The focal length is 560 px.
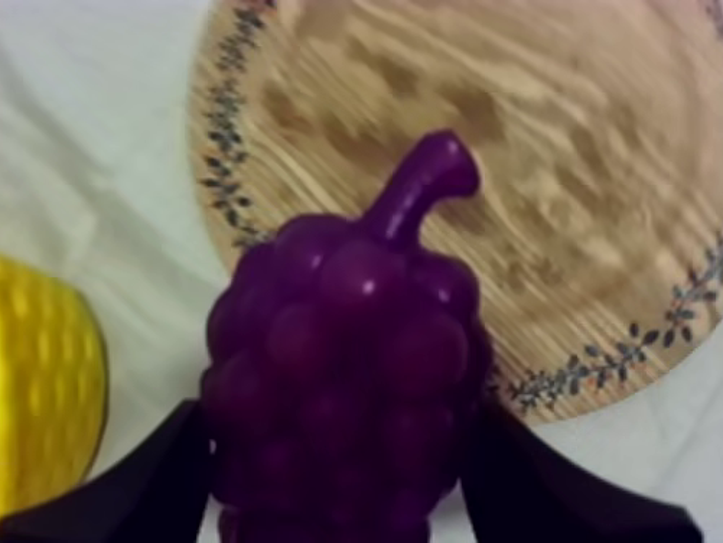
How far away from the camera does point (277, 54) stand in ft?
0.970

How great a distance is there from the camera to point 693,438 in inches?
10.38

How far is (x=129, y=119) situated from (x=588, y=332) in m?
0.293

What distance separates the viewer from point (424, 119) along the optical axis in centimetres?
28.5

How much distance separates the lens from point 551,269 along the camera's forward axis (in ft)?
0.905

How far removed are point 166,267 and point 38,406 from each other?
4.60 inches

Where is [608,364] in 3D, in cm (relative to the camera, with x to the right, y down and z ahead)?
(13.0, 4.8, 26.9)

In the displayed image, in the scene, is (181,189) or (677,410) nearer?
(677,410)

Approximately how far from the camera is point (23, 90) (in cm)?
32.9

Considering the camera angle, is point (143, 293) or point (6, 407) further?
point (143, 293)

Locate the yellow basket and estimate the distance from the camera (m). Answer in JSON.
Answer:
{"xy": [26, 377], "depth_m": 0.219}

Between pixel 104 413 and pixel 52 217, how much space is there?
0.440 feet

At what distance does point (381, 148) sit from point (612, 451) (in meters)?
0.207

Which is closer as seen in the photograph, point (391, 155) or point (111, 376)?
point (391, 155)

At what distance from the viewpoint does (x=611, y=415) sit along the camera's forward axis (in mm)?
272

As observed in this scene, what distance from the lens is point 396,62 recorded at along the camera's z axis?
0.286 metres

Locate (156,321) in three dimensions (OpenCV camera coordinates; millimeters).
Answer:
(-121, 30, 316)

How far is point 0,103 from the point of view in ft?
1.093
